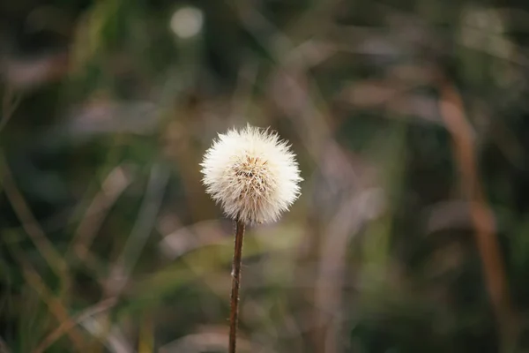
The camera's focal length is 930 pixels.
Prompt: What's the distance from my viewpoint to the brown branch at (477, 210)? No need to be exact.
Response: 20 inches.

Prompt: Which is closer to the camera if you compare the white dandelion puff and the dry grass blade at (98, 209)?
Response: The white dandelion puff.

